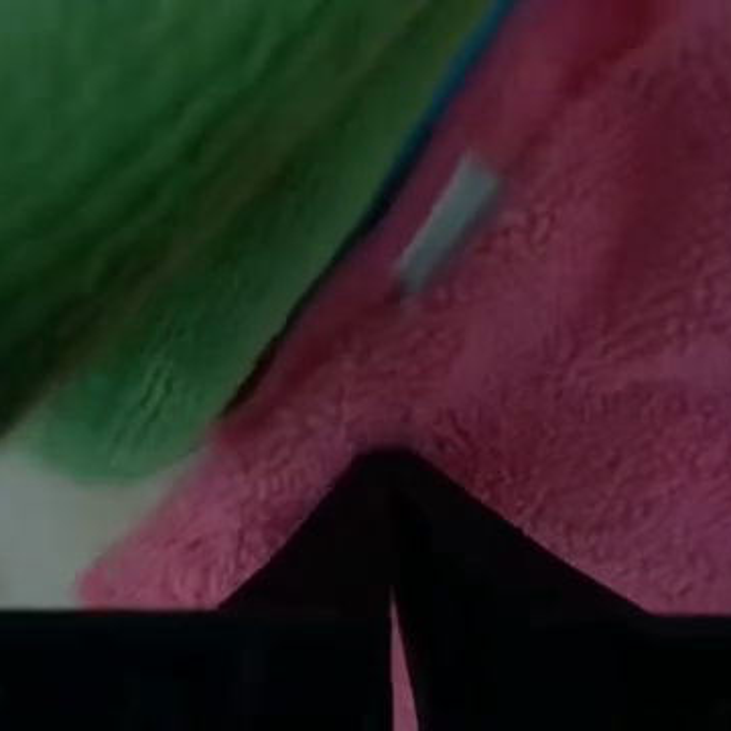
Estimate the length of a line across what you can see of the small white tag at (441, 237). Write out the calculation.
Real span ~ 2.3 cm
Opposite edges: (407, 293), (485, 167)
Apparent span = sqrt((485 - 407)**2 + (293 - 167)**2) = 148 px
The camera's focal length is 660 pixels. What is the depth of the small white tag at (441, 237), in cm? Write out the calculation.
Distance = focal length * real span / apparent span = 660 * 2.3 / 148 = 10.3 cm
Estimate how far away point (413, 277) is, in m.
0.110
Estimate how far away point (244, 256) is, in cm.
10.9
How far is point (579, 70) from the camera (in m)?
0.098
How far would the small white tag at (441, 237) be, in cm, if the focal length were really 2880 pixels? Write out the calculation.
Distance = focal length * real span / apparent span = 2880 * 2.3 / 148 = 44.8 cm
